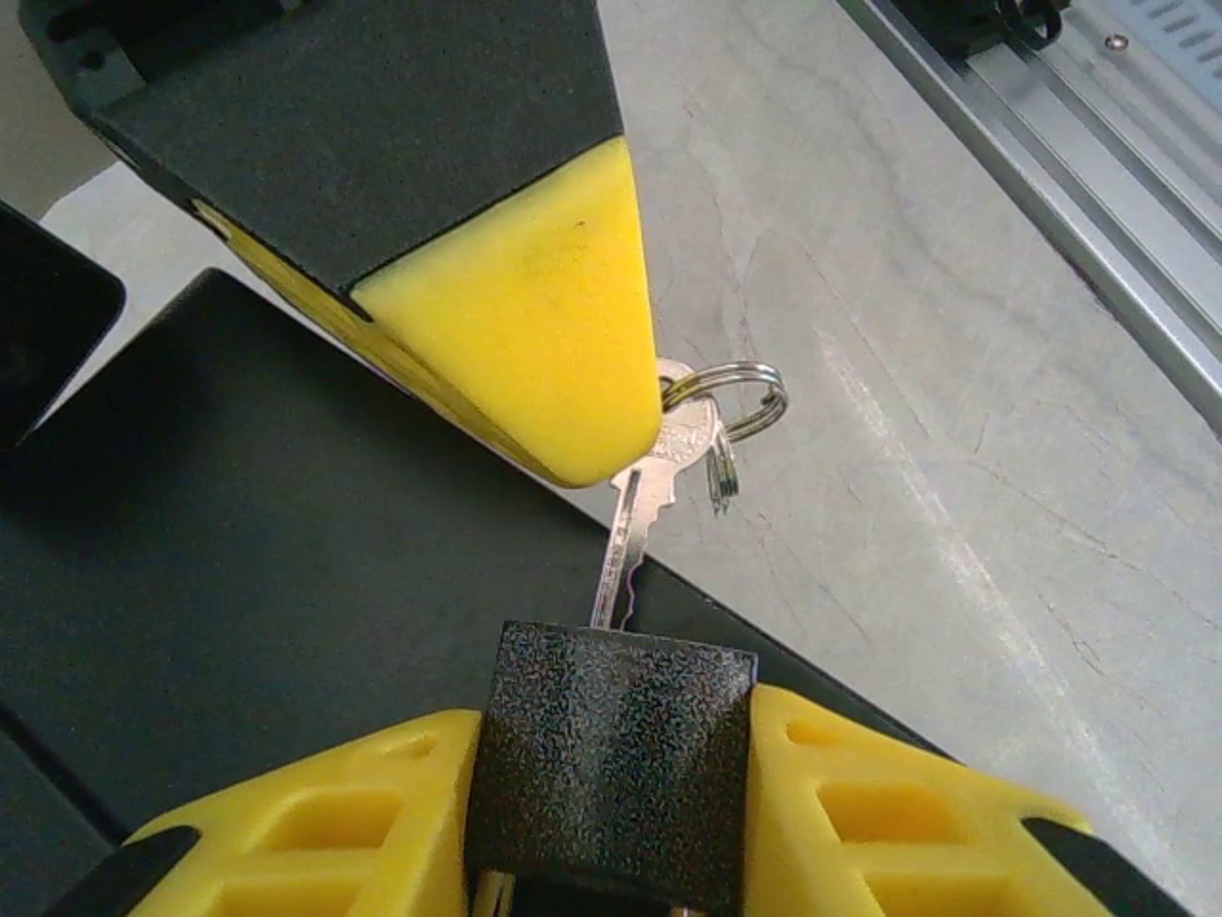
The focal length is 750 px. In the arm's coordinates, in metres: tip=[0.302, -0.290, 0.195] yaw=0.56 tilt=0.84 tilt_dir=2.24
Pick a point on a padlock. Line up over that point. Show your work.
Padlock: pixel (613, 734)
Spot straight below the gripper: (606, 744)
Error right in the image ≈ 0.002 m
Error up in the image ≈ 0.001 m
Image right, in the arm's axes = (cos(yaw), sin(yaw)) = (cos(0.56), sin(0.56)) = (0.847, 0.531)
Image up, in the arm's axes = (-sin(yaw), cos(yaw)) = (-0.531, 0.847)
Move = error right × image right + error up × image up = 0.002 × (0.847, 0.531) + 0.001 × (-0.531, 0.847) = (0.001, 0.002) m
Goal = tip + move = (0.302, -0.290) + (0.001, 0.002) = (0.303, -0.288) m
Length of the move = √(0.001² + 0.002²) = 0.002 m
Lined up to begin with (within 0.02 m)? 0.002 < 0.02, so yes
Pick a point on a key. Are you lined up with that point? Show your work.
Key: pixel (631, 528)
Spot straight below the gripper: (606, 744)
Error right in the image ≈ 0.003 m
Error up in the image ≈ 0.030 m
Image right, in the arm's axes = (cos(yaw), sin(yaw)) = (cos(0.56), sin(0.56)) = (0.847, 0.531)
Image up, in the arm's axes = (-sin(yaw), cos(yaw)) = (-0.531, 0.847)
Move = error right × image right + error up × image up = 0.003 × (0.847, 0.531) + 0.030 × (-0.531, 0.847) = (-0.013, 0.027) m
Goal = tip + move = (0.302, -0.290) + (-0.013, 0.027) = (0.289, -0.263) m
Length of the move = √((-0.013)² + 0.027²) = 0.030 m
Lined up (within 0.02 m)? 0.030 ≥ 0.02, so no
